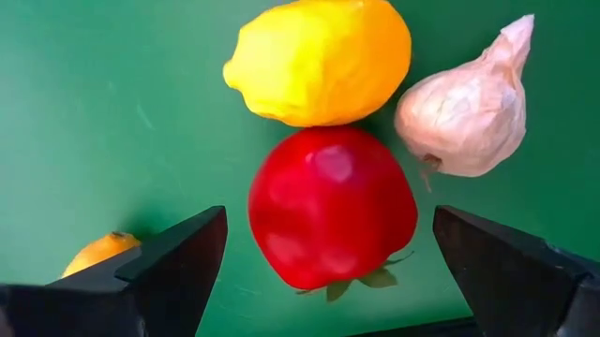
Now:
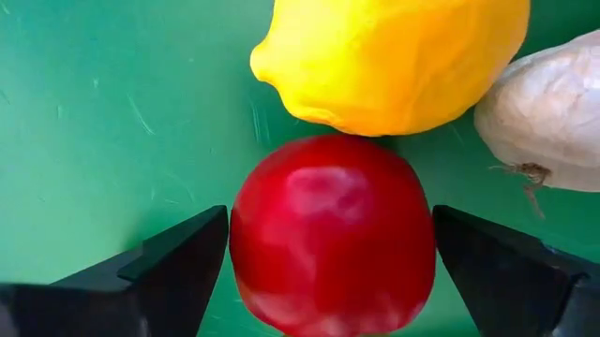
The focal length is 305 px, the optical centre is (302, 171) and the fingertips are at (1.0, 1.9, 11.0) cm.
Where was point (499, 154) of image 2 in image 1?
[409, 147]
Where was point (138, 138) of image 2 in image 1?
[142, 135]
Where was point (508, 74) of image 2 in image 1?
[412, 89]
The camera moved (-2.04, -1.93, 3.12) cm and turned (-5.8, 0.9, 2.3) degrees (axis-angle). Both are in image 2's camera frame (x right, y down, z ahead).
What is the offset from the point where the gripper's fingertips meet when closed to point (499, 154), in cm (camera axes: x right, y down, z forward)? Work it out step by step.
In image 1: (409, 147)
Lens distortion: small
Without the rotation = (409, 147) rotated by (5.8, -0.9, -2.3) degrees = (403, 112)
Disparity in x = 403 − 499 = -96 px
Pixels from centre = 403 − 302 = 101 px
Depth = (focal length × move right − pixels from centre × move ahead) / disparity = (305 × (-2.04) − 101 × 3.12) / (-96) = (-622.2 − 315.12) / (-96) = -937.32 / (-96) = 9.8 cm
Right of the camera = (x − centre x) × depth / focal length = (499 − 302) × 9.8 / 305 = 6.3 cm
Down from the camera = (y − centre y) × depth / focal length = (154 − 171) × 9.8 / 305 = -0.5 cm
Offset = (right, down, depth) − fingertips = (6.3, -0.5, 9.8) − (1.0, 1.9, 11.0) = (5.3, -2.4, -1.2) cm
Between the fingers? no
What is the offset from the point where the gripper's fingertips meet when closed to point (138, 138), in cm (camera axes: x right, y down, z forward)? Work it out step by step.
In image 1: (142, 135)
Lens distortion: small
Without the rotation = (142, 135) rotated by (5.8, -0.9, -2.3) degrees = (131, 110)
Disparity in y = 110 − 138 = -28 px
Pixels from centre = 110 − 171 = -61 px
Depth = (focal length × move down − pixels from centre × move ahead) / disparity = (305 × (-1.93) − (-61) × 3.12) / (-28) = (-588.65 − (-190.32)) / (-28) = -398.33 / (-28) = 14.2 cm
Right of the camera = (x − centre x) × depth / focal length = (138 − 302) × 14.2 / 305 = -7.6 cm
Down from the camera = (y − centre y) × depth / focal length = (138 − 171) × 14.2 / 305 = -1.5 cm
Offset = (right, down, depth) − fingertips = (-7.6, -1.5, 14.2) − (1.0, 1.9, 11.0) = (-8.6, -3.4, 3.2) cm
Between the fingers? no
